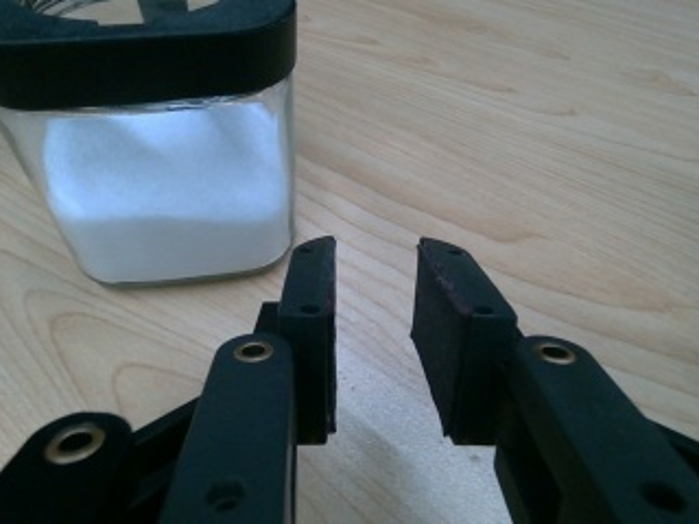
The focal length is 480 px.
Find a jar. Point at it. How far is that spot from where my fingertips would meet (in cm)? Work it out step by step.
Where the fingertips would meet: at (375, 289), depth ≈ 11.2 cm
Jar: at (140, 110), depth ≈ 10.4 cm
Ahead = object depth - fingertip depth = 10.4 - 11.2 = -0.8 cm
Right of the fingertips ≈ -5.2 cm
Down from the fingertips ≈ -4.0 cm
Distance = √(ahead² + right² + down²) = √((-0.8)² + (-5.2)² + (-4.0)²) = 6.6 cm
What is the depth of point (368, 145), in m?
0.210
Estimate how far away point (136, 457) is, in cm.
6.0
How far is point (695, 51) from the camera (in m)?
0.286
